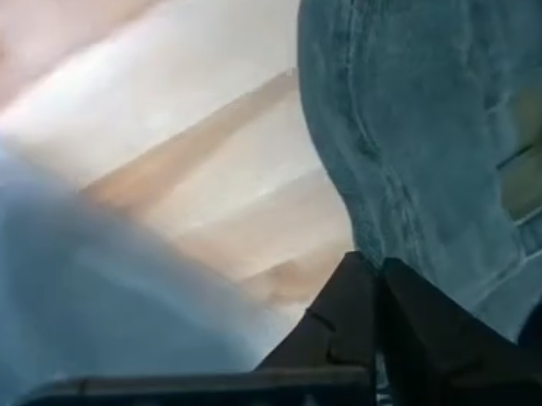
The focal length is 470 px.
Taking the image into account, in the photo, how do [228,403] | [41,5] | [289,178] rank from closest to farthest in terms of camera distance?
[228,403], [41,5], [289,178]

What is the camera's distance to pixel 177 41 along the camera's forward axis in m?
0.195

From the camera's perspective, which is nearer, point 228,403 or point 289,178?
point 228,403

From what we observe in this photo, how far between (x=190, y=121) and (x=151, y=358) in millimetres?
132

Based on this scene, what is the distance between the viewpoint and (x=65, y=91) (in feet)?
0.678

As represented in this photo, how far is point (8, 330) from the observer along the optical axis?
271 millimetres

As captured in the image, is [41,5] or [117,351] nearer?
[41,5]

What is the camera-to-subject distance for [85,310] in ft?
0.866

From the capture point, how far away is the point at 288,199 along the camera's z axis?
0.253 meters

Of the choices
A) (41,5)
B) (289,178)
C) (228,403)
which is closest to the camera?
(228,403)

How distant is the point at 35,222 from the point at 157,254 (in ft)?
0.194

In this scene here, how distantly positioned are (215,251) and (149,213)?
4.3 centimetres

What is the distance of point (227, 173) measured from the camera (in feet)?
0.785

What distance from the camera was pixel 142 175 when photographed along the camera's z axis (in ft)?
0.775

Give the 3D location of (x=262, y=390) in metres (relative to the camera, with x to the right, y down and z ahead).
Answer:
(-0.001, 0.014, 0.036)

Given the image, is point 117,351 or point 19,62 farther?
point 117,351

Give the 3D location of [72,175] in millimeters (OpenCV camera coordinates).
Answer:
(-91, -13, 234)

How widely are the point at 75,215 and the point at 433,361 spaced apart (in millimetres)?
220

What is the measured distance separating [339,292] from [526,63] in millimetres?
152

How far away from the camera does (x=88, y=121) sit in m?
0.216

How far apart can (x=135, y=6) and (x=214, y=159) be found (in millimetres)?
76

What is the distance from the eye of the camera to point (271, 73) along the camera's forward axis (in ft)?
0.675

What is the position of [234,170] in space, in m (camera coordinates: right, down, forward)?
(-0.017, -0.016, 0.239)
